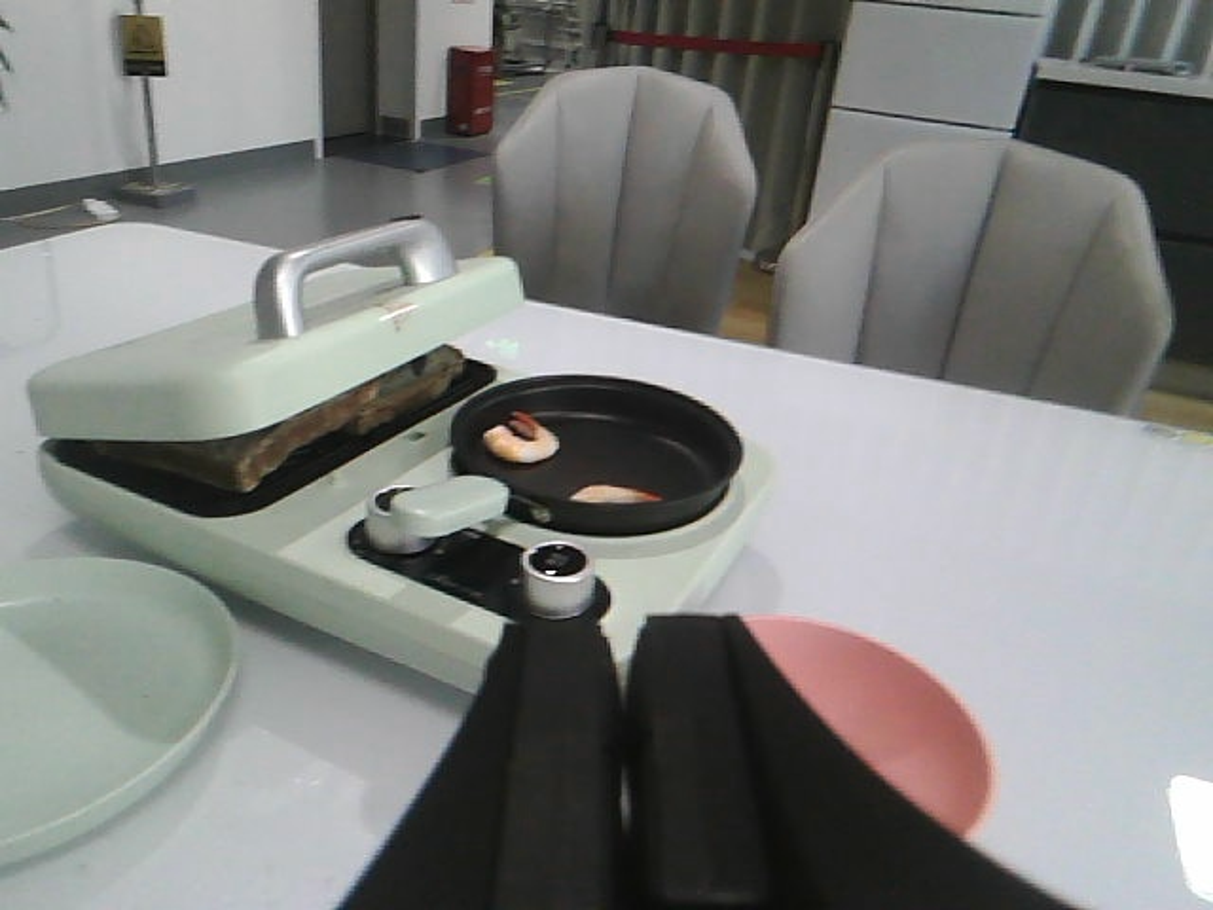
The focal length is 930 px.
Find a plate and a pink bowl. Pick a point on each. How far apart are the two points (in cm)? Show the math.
Plate: at (116, 645), depth ≈ 43.9 cm
Pink bowl: at (882, 702), depth ≈ 40.9 cm
Difference in the image plane ≈ 34.9 cm
Depth difference = 43.9 − 40.9 = 3.0 cm
Total distance = √(difference in the image plane² + depth difference²) = √(34.9² + 3.0²) = 35.0 cm
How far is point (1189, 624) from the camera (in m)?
0.551
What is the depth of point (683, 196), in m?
1.729
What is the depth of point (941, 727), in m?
0.384
